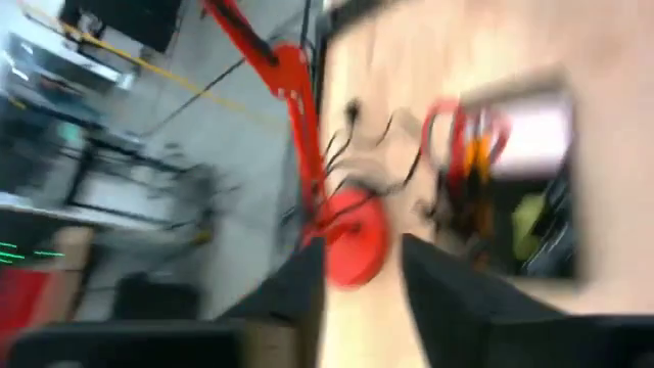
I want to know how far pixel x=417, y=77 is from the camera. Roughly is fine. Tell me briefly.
0.5 m from the camera.
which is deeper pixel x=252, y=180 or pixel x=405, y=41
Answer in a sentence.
I think pixel x=252, y=180.
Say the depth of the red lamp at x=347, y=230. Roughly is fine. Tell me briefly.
About 0.5 m.
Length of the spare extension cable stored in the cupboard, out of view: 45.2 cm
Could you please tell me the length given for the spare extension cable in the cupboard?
45.2 cm
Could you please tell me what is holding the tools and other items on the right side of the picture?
A dark open box or tray
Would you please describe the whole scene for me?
This is a blurry, tilted view of a pale wooden work surface with a red jointed lamp-like arm and a dark container of mixed items on it. Black gripper fingers reach in from the bottom edge. On the left, a grey floor with a yellow line and some cluttered equipment can be seen in the background.
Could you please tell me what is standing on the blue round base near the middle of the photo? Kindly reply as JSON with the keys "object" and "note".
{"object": "a jointed arm that looks like a desk lamp", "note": "The round base is red, not blue."}
